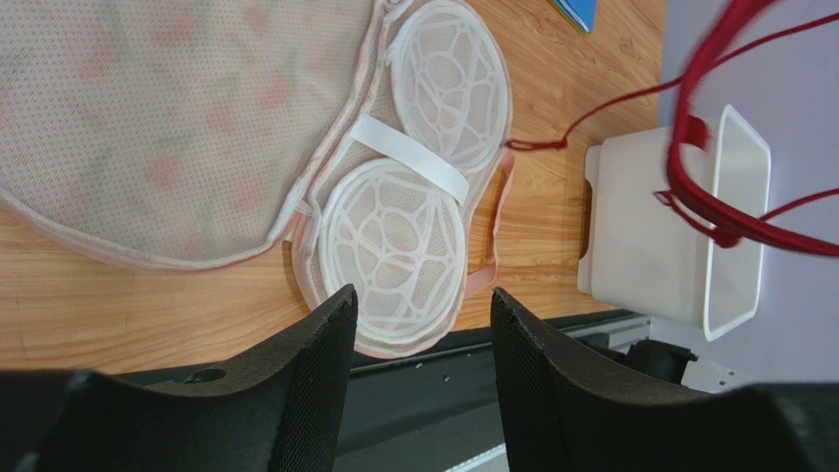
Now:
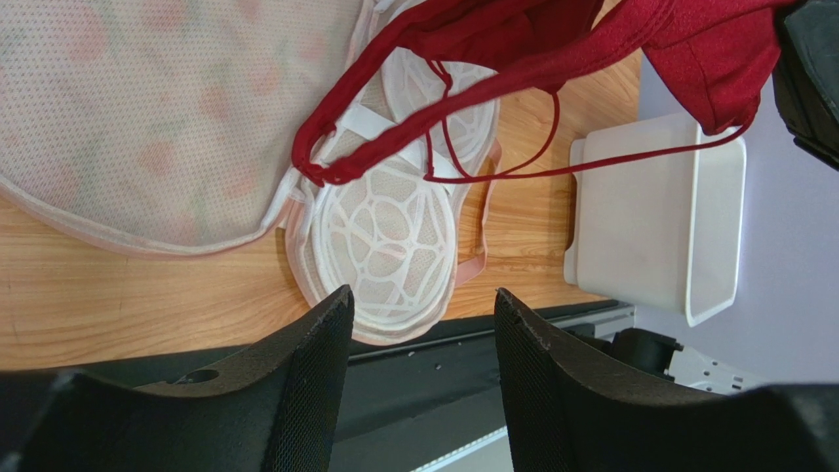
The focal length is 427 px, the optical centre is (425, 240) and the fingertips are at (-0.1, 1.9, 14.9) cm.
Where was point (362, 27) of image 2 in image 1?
[372, 37]
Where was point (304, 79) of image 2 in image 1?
[312, 91]
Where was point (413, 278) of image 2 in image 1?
[421, 290]
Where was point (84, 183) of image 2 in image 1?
[92, 199]
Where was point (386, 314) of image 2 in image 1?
[393, 328]
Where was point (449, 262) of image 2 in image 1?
[459, 273]
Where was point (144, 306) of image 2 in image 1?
[150, 320]
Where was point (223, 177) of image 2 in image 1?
[229, 191]
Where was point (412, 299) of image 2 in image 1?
[420, 312]
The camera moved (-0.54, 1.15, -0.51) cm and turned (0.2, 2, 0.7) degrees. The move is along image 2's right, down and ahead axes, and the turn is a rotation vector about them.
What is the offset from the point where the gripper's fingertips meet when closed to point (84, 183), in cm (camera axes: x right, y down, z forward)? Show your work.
In image 1: (92, 199)
Lens distortion: small
With the camera's turn undone = (92, 199) rotated by (-0.2, -2, -0.7) degrees = (67, 204)
Parallax in y = 204 - 183 = 21 px
Pixels from centre = 204 - 240 = -36 px
Depth = (focal length * move down - pixels from centre * move ahead) / parallax = (427 * 1.15 - (-36) * (-0.51)) / 21 = (491.05 - 18.36) / 21 = 472.69 / 21 = 22.5 cm
Right of the camera: about -18.2 cm
Down from the camera: about -3.1 cm
From the fingertips = (right, down, depth) - fingertips = (-18.2, -3.1, 22.5) - (-0.1, 1.9, 14.9) = (-18.1, -5.0, 7.6) cm
Between the fingers? no
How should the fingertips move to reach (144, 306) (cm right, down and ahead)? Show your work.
In image 1: (150, 320)
Lens distortion: small
With the camera's turn undone = (150, 320) rotated by (-0.2, -2, -0.7) degrees = (129, 327)
Parallax in y = 327 - 306 = 21 px
Pixels from centre = 327 - 240 = 87 px
Depth = (focal length * move down - pixels from centre * move ahead) / parallax = (427 * 1.15 - 87 * (-0.51)) / 21 = (491.05 - (-44.37)) / 21 = 535.42 / 21 = 25.5 cm
Right of the camera: about -17.0 cm
Down from the camera: about 4.0 cm
From the fingertips = (right, down, depth) - fingertips = (-17.0, 4.0, 25.5) - (-0.1, 1.9, 14.9) = (-16.9, 2.1, 10.6) cm
Between the fingers? no
